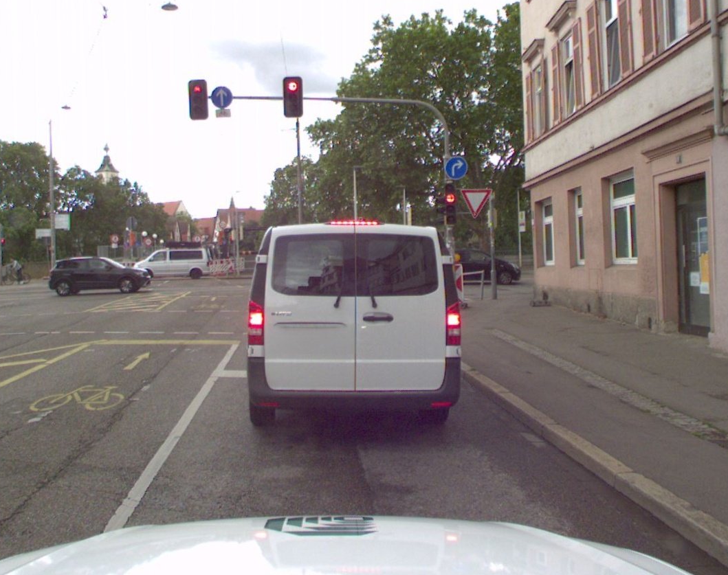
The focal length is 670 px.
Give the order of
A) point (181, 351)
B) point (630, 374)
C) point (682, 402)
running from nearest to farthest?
point (682, 402) → point (630, 374) → point (181, 351)

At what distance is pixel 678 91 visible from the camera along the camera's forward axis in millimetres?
10980

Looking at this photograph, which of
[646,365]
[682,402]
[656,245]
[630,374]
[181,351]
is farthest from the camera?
[656,245]

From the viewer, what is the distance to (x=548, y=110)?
17624 mm

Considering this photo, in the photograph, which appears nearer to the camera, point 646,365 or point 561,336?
point 646,365

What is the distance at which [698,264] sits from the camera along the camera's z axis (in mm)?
11403

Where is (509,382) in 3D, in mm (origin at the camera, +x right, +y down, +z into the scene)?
(1615, 1059, 7844)

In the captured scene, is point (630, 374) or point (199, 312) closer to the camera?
point (630, 374)

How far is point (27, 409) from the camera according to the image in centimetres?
676

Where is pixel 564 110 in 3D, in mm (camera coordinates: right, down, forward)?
(4761, -4249, 16485)

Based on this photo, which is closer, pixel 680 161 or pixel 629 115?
pixel 680 161

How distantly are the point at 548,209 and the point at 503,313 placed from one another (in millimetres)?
4687

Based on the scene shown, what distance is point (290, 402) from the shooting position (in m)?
5.44

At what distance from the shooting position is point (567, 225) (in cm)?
1668

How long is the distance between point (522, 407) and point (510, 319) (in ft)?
27.6

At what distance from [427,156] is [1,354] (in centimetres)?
3361

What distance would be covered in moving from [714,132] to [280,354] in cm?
756

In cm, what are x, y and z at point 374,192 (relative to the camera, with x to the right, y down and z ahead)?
(57, -731, 5116)

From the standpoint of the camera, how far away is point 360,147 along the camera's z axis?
4205 cm

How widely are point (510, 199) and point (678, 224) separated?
4107 cm

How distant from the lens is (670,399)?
7186 millimetres

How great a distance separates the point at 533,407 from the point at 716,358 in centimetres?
409

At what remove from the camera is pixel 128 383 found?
814cm
